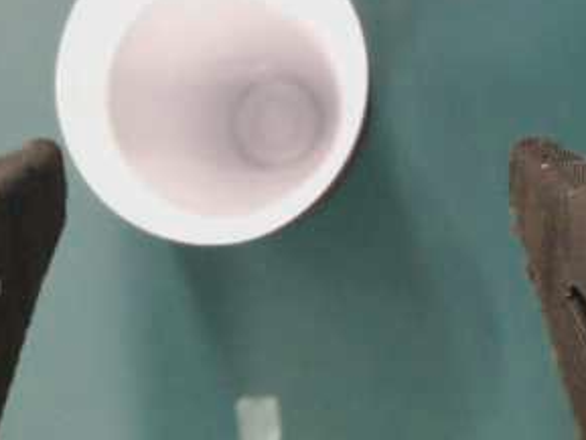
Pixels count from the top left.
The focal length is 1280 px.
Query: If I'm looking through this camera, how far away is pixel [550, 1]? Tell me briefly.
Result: Estimated at 15.6 inches.
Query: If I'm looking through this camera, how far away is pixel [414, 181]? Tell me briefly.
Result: Estimated at 15.4 inches.
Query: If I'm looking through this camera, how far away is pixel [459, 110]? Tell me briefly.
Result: Estimated at 15.5 inches.
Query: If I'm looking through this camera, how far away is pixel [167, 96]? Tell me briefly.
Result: Estimated at 13.9 inches.
